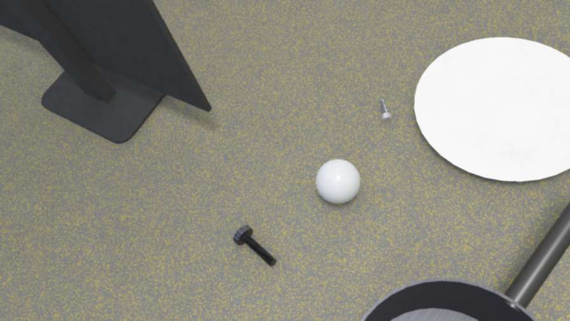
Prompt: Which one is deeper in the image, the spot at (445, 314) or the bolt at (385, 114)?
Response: the bolt at (385, 114)

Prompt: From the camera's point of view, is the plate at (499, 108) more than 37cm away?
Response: yes

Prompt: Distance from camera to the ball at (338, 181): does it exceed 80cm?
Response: no

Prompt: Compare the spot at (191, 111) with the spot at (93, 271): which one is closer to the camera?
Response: the spot at (93, 271)

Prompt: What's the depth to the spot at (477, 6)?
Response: 77.2cm

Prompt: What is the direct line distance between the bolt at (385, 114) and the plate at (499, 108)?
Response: 15.8cm

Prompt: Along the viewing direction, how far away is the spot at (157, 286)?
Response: 63.9cm

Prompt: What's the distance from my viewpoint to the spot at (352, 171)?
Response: 61.1cm

